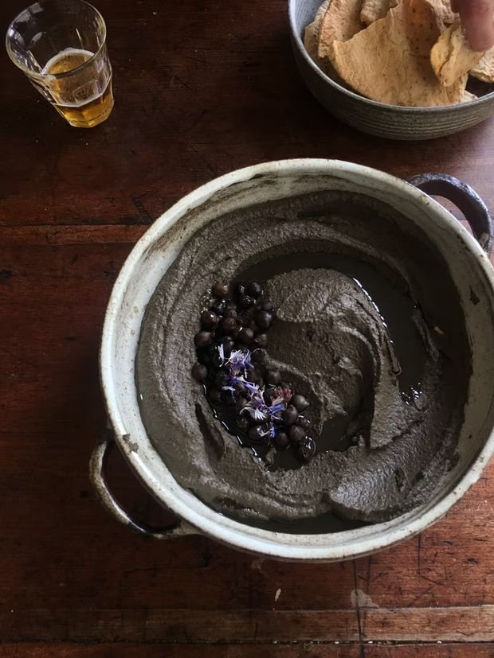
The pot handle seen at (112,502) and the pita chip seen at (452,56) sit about 38.6 cm from each other.
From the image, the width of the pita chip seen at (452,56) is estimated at 3.5 cm.
